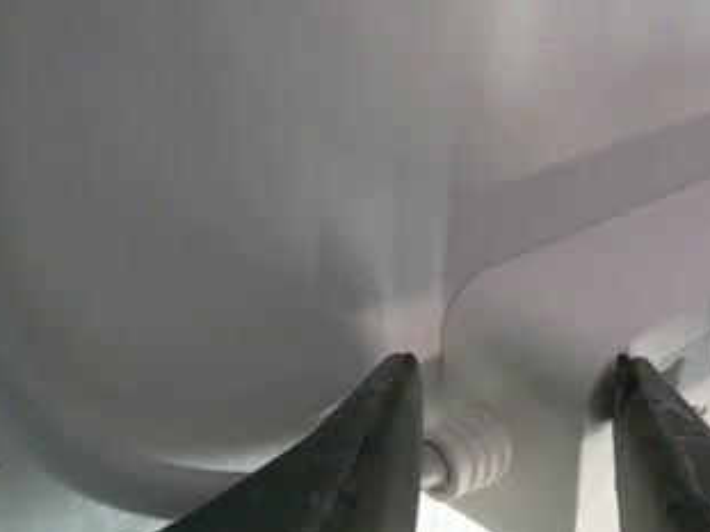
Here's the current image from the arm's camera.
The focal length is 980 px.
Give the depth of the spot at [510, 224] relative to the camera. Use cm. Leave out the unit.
16.3
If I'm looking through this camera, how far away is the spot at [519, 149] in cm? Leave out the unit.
15.9
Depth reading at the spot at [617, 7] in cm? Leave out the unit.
16.2
